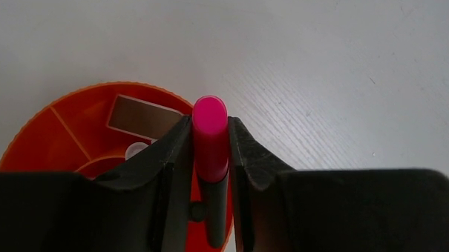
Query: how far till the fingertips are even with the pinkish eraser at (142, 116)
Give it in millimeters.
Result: About 36 millimeters, forward only.
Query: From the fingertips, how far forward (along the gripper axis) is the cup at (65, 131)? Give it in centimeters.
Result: About 2.3 centimeters, forward only.
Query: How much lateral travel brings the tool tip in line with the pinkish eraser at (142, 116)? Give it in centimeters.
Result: From here, 5.2 centimeters left.
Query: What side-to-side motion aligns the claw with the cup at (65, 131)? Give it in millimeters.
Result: It comes to 104 millimeters left.
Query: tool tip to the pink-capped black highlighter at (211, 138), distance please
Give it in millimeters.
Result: It's 23 millimeters.
